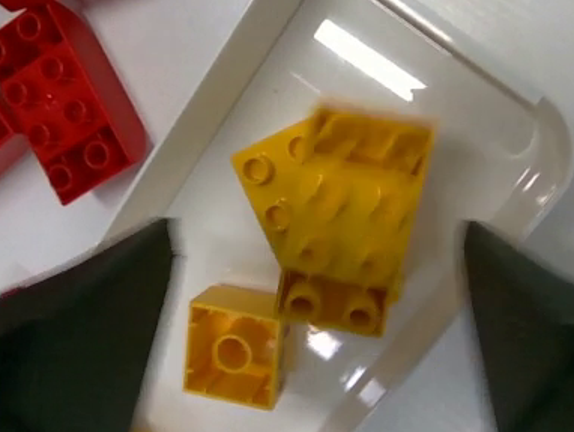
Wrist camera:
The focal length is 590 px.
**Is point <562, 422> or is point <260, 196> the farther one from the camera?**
point <260, 196>

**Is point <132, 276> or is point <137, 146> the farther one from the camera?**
point <137, 146>

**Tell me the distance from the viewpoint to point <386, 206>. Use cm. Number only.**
18

